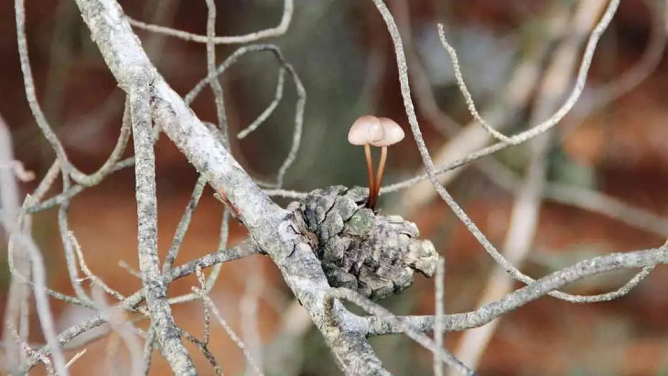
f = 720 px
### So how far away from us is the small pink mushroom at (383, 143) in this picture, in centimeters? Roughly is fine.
25

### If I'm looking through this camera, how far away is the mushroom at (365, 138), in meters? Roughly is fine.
0.24

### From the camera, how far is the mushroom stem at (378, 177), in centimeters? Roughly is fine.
24

